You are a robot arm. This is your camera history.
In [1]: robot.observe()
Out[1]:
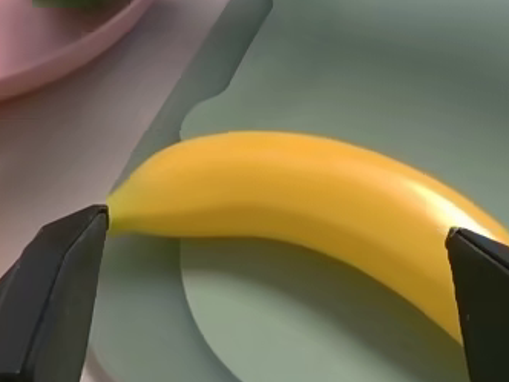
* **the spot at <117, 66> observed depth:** 29.8cm.
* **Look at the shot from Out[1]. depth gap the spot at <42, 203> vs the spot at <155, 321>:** 4.1cm.
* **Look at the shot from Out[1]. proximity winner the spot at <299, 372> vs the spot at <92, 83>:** The spot at <299, 372>.
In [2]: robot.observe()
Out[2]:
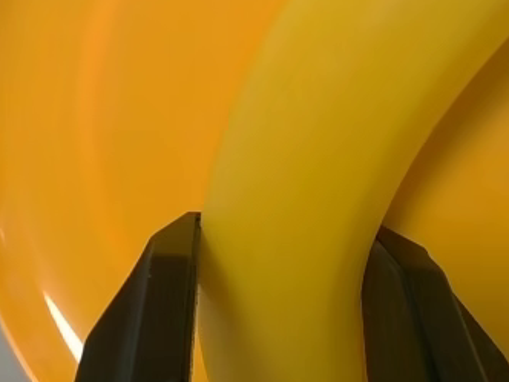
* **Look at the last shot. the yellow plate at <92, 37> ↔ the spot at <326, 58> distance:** 9.6cm.
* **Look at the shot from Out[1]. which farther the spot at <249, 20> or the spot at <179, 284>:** The spot at <249, 20>.
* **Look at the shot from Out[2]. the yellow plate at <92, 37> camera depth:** 17.3cm.
